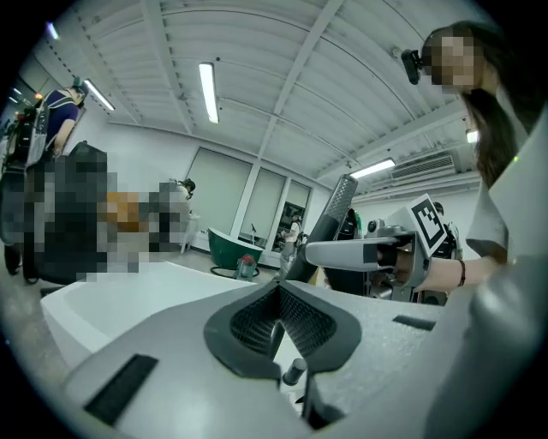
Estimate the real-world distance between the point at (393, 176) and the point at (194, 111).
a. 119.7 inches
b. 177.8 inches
b
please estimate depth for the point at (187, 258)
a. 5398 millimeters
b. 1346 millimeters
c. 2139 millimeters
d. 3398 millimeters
c
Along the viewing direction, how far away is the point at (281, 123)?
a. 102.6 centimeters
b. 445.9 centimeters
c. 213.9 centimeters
c
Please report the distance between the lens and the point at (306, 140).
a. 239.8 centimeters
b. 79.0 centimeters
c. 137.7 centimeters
a
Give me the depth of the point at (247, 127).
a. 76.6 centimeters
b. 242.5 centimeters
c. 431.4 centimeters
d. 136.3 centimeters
b
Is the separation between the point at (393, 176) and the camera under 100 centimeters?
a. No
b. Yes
a
